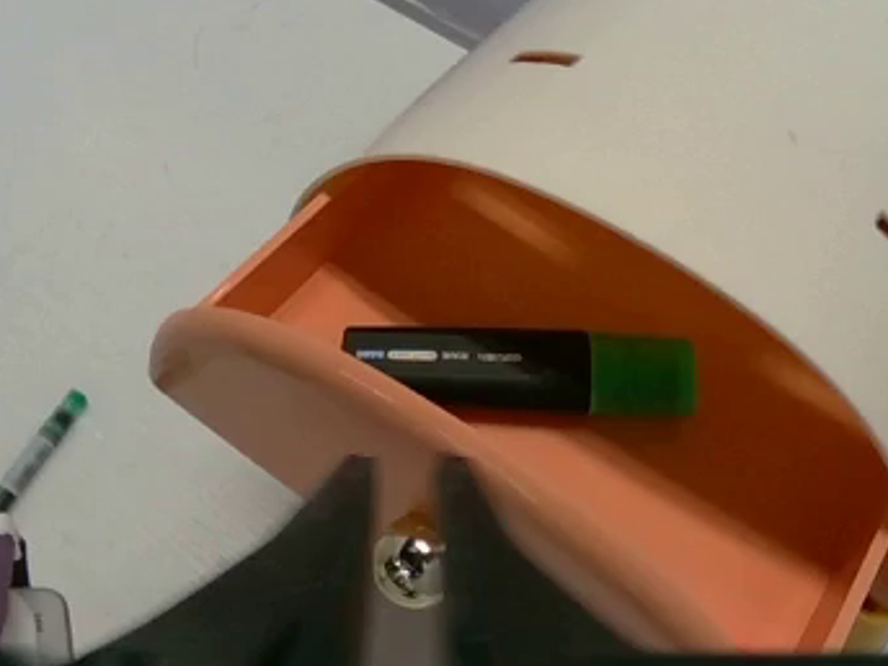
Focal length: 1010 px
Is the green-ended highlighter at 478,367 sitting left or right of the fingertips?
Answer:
Right.
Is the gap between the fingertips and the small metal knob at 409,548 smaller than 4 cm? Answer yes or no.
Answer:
No.
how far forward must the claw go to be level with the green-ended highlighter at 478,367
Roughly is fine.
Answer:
~11 cm.
